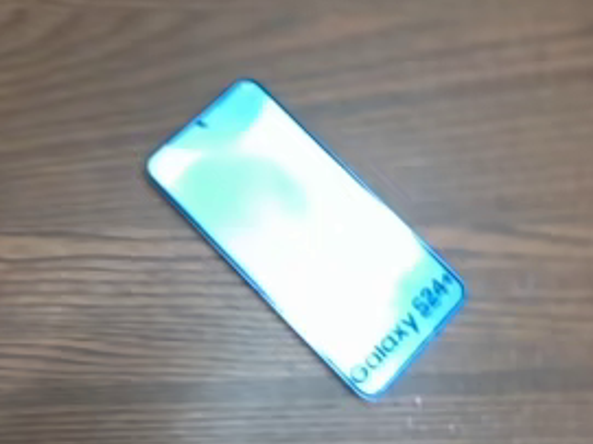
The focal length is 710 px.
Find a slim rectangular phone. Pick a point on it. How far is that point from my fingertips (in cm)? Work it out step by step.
Where the fingertips would meet: at (266, 428), depth ≈ 9.5 cm
Slim rectangular phone: at (355, 283), depth ≈ 34.2 cm
Ahead = object depth − fingertip depth = 34.2 − 9.5 = 24.7 cm
Right of the fingertips ≈ 4.0 cm
Down from the fingertips ≈ 1.8 cm
Straight-line distance = √(ahead² + right² + down²) = √(24.7² + 4.0² + 1.8²) = 25.1 cm
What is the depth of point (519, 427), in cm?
33.8
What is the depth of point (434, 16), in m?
0.402
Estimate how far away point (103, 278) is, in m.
0.337
